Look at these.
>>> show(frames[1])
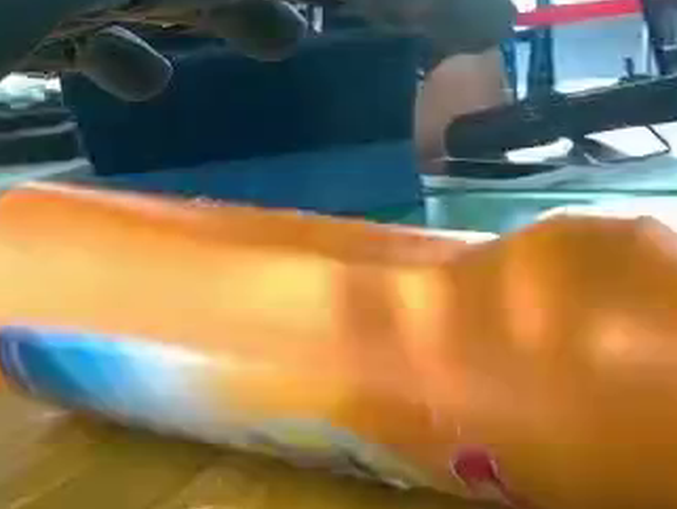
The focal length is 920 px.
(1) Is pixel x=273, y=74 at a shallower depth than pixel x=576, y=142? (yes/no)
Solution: Yes.
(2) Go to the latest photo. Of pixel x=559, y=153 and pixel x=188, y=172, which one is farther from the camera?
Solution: Pixel x=559, y=153.
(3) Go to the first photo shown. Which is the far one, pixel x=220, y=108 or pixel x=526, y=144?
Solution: Pixel x=526, y=144.
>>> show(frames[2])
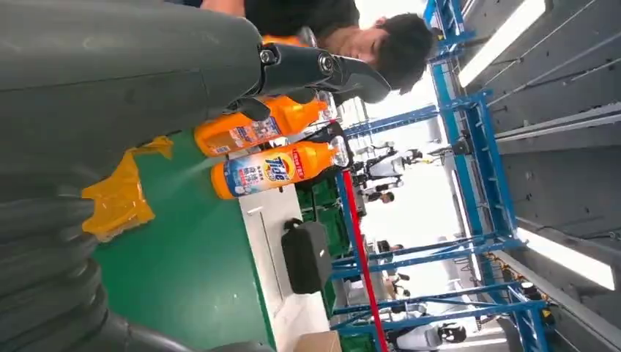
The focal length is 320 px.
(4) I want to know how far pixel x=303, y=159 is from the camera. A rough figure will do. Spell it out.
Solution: Six hundred ten millimetres.
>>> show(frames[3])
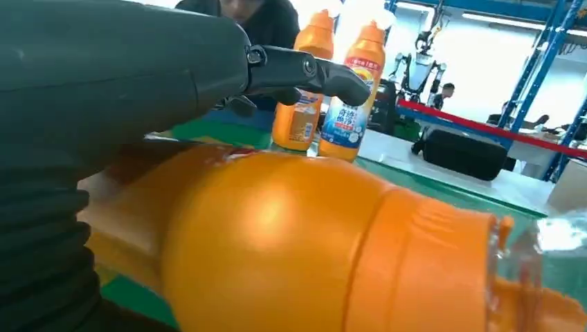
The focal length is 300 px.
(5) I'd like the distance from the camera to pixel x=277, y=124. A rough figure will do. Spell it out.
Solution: Five hundred eighty-one millimetres.
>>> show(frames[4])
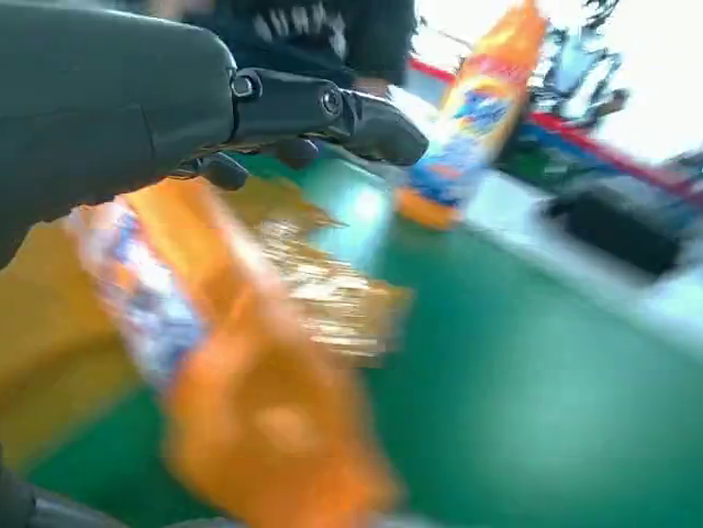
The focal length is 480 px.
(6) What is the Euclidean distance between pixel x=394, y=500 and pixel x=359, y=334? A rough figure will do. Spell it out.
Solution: One hundred nine millimetres.
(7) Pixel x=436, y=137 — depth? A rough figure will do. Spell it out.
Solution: Five hundred forty-nine millimetres.
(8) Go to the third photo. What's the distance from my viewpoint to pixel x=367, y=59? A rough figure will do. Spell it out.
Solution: Five hundred twenty-four millimetres.
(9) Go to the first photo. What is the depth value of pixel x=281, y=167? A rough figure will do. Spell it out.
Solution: Six hundred one millimetres.
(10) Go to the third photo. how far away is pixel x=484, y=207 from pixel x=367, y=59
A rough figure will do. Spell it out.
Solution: Three hundred forty-five millimetres.
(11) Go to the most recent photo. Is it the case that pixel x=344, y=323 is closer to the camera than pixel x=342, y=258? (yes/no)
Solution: Yes.
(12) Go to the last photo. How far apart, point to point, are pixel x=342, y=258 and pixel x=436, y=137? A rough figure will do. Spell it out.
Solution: Two hundred seven millimetres.
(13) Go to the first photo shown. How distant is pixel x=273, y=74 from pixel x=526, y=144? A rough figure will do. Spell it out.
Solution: Two hundred forty-seven millimetres.
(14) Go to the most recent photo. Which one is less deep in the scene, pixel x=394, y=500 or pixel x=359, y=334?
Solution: Pixel x=394, y=500.
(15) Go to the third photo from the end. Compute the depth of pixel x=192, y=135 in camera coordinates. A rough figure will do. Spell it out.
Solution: Six hundred thirty-one millimetres.
